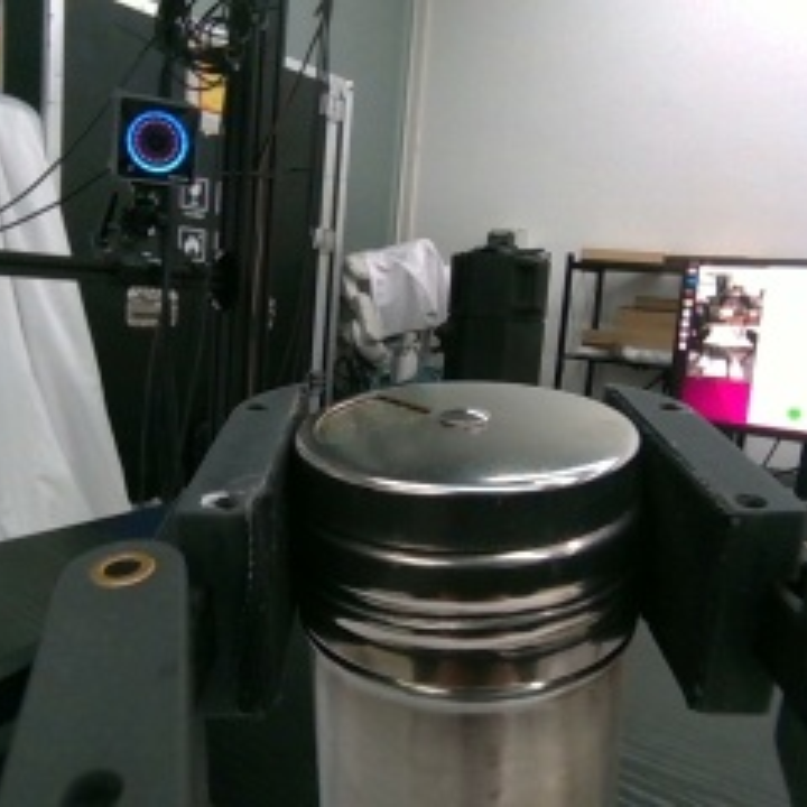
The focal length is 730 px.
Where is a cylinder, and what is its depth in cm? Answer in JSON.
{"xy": [465, 479], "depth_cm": 7.6}
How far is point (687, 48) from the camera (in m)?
2.866
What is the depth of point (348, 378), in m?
2.919
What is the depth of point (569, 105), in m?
3.150
